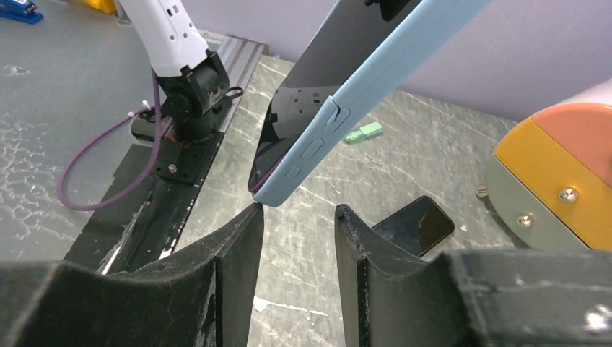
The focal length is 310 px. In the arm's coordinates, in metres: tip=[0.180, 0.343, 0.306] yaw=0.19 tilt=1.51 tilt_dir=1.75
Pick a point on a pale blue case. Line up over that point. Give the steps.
Pale blue case: at (439, 17)
Where the gripper would land: (299, 211)
Gap right in the image ~ 0.017 m
Gap up in the image ~ -0.002 m
Image right, in the arm's axes = (cos(yaw), sin(yaw)) = (cos(0.19), sin(0.19)) = (0.982, 0.189)
Image up, in the arm's axes = (-sin(yaw), cos(yaw)) = (-0.189, 0.982)
Move = gap right * image right + gap up * image up = 0.017 * (0.982, 0.189) + (-0.002) * (-0.189, 0.982) = (0.017, 0.001) m
Target = tip + move = (0.180, 0.343) + (0.017, 0.001) = (0.197, 0.344) m
Distance to move = sqrt(0.017**2 + 0.001**2) = 0.017 m
Lined up before the move (within 0.02 m)? 0.017 < 0.02, so yes
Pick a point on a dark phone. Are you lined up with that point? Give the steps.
Dark phone: at (417, 227)
Where the gripper would land: (299, 211)
Gap right in the image ~ 0.232 m
Gap up in the image ~ 0.153 m (measured in the arm's xy plane; from this camera angle, the point appears below the landing spot)
Image right, in the arm's axes = (cos(yaw), sin(yaw)) = (cos(0.19), sin(0.19)) = (0.982, 0.189)
Image up, in the arm's axes = (-sin(yaw), cos(yaw)) = (-0.189, 0.982)
Move = gap right * image right + gap up * image up = 0.232 * (0.982, 0.189) + 0.153 * (-0.189, 0.982) = (0.199, 0.194) m
Target = tip + move = (0.180, 0.343) + (0.199, 0.194) = (0.379, 0.537) m
Distance to move = sqrt(0.199**2 + 0.194**2) = 0.278 m
Lined up (within 0.02 m)? 0.278 >= 0.02, so no
